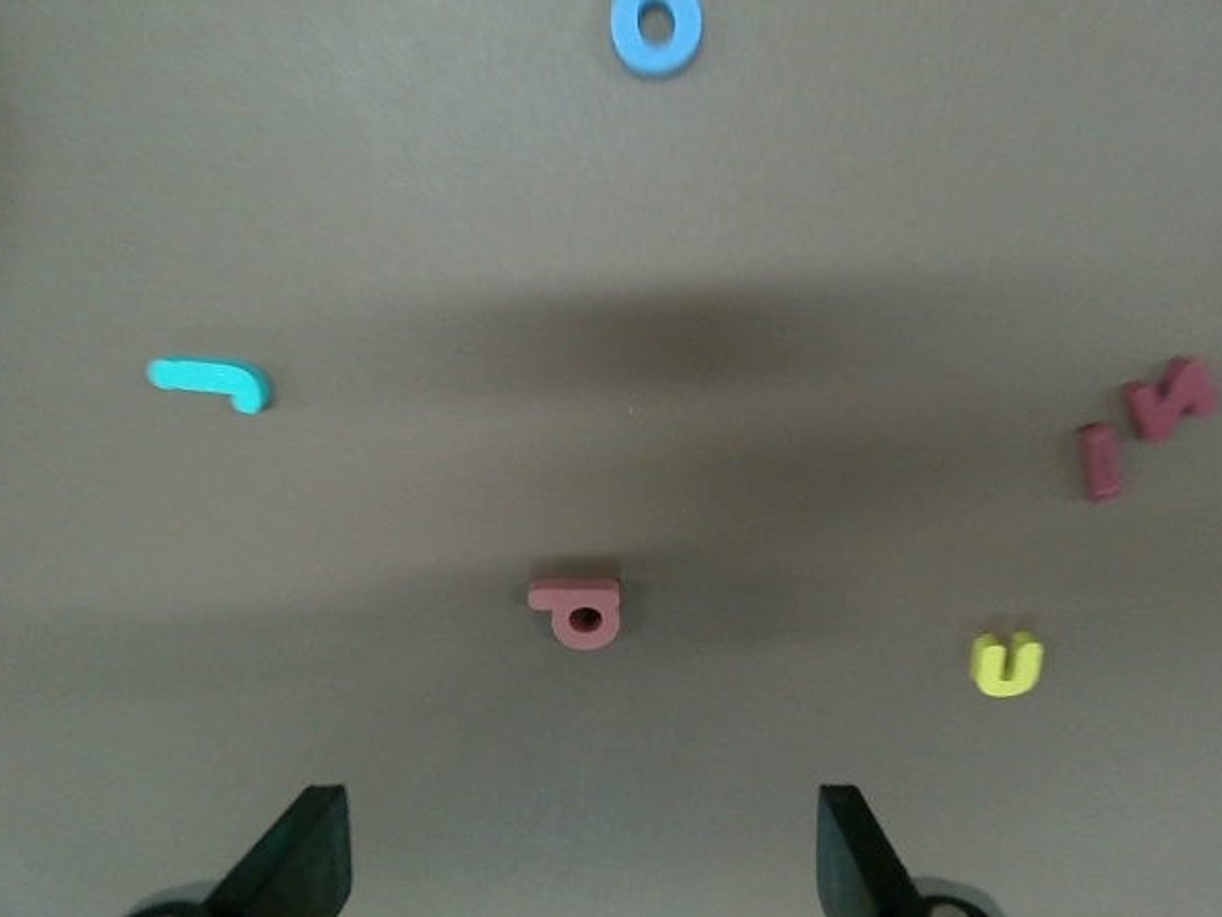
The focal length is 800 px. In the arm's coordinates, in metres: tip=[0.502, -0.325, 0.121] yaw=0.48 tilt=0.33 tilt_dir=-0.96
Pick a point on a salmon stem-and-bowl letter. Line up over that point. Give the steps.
Salmon stem-and-bowl letter: at (577, 612)
Where the gripper would land: (589, 539)
Gap right in the image ≈ -0.006 m
Gap up in the image ≈ -0.029 m
Image right, in the arm's axes = (cos(yaw), sin(yaw)) = (cos(0.48), sin(0.48)) = (0.887, 0.462)
Image up, in the arm's axes = (-sin(yaw), cos(yaw)) = (-0.462, 0.887)
Move = gap right × image right + gap up × image up = -0.006 × (0.887, 0.462) + (-0.029) × (-0.462, 0.887) = (0.008, -0.028) m
Target = tip + move = (0.502, -0.325) + (0.008, -0.028) = (0.510, -0.353) m
Length of the move = √(0.008² + (-0.028)²) = 0.029 m
Lined up to begin with (within 0.02 m)? 0.029 ≥ 0.02, so no
